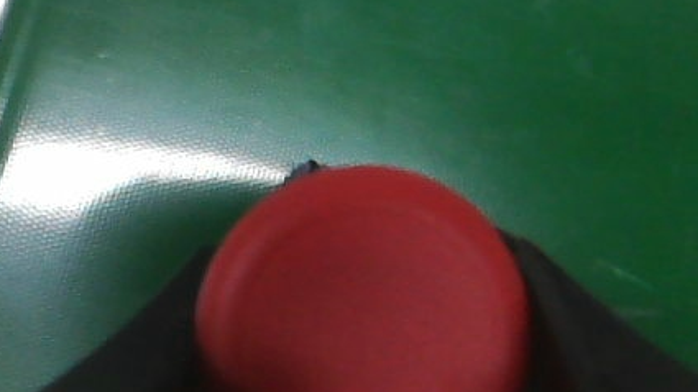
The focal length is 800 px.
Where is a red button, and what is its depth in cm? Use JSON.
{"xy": [365, 330], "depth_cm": 9.6}
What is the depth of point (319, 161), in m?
0.166
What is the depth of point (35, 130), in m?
0.159
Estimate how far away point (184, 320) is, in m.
0.097
